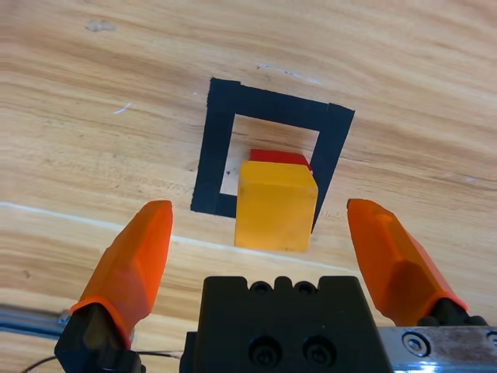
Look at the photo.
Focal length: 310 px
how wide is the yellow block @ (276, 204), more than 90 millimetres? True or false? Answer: False.
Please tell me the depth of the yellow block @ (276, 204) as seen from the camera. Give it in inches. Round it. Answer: It's 6 inches away.
